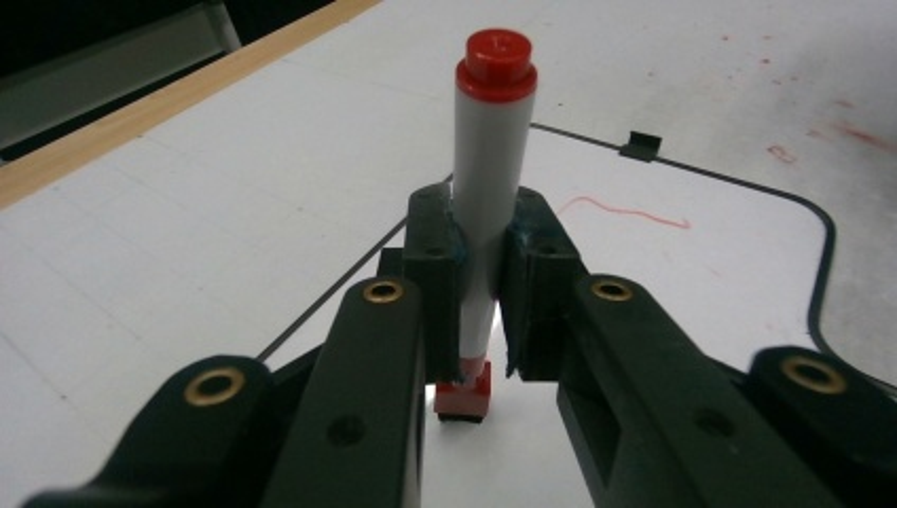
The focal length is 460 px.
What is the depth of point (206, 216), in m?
0.23
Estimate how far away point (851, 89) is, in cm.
26.3
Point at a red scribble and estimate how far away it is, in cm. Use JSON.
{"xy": [684, 225], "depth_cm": 19.6}
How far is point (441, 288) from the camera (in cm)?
8.3
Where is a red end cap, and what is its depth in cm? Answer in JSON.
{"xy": [496, 70], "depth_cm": 6.9}
